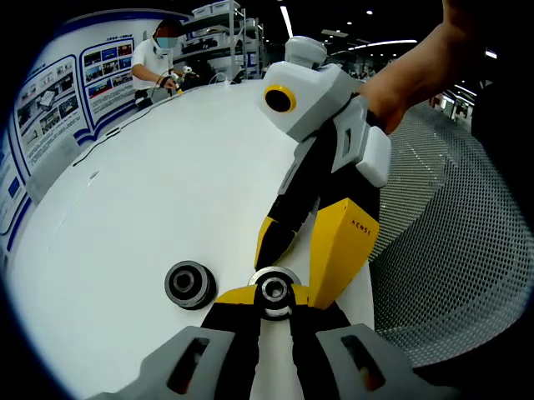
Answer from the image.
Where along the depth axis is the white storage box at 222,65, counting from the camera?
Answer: 1841 mm
